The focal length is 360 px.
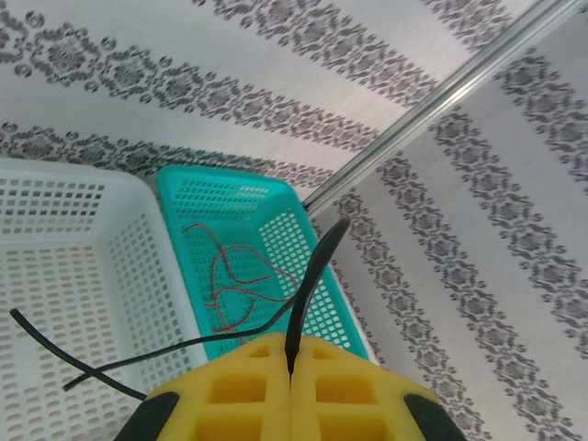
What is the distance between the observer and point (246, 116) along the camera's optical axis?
0.524 meters

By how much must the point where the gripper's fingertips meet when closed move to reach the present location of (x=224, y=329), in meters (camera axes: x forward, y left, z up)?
(0.429, 0.092, -0.119)

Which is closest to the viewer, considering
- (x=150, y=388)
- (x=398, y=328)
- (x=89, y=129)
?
(x=150, y=388)

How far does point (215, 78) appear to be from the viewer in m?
0.439

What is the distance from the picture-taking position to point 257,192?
624 mm

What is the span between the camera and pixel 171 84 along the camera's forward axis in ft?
1.380

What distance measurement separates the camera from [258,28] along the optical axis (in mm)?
401

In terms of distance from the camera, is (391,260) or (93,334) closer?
(93,334)

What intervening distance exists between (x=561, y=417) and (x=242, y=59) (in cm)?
71.9

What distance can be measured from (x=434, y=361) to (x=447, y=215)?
28.9 centimetres

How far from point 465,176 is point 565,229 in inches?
6.89

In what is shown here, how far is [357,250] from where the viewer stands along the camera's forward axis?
0.819 metres

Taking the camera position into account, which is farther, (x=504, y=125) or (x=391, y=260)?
(x=391, y=260)

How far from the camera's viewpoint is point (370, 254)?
0.797 meters

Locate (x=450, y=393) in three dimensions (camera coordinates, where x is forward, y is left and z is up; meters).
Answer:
(0.687, -0.313, -0.327)

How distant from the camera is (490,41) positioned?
23.38 inches

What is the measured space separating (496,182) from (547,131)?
105mm

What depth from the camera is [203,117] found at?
0.490m

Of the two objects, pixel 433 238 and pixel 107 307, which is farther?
pixel 433 238

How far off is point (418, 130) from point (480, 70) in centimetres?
14.2

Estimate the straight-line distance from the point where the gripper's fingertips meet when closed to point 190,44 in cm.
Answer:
38.3

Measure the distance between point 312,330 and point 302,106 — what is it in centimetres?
35.6

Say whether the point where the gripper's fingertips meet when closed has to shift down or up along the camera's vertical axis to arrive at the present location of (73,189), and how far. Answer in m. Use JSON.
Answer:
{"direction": "up", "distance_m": 0.072}

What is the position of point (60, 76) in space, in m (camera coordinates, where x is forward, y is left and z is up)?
(0.355, 0.226, 0.146)

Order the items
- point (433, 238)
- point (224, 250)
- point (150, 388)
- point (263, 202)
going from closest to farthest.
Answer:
point (150, 388)
point (224, 250)
point (263, 202)
point (433, 238)

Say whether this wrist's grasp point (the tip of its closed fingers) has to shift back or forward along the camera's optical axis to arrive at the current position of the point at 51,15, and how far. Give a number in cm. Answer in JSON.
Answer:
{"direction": "forward", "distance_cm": 21.2}

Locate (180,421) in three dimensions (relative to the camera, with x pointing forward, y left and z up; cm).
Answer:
(5.7, 1.7, -3.1)
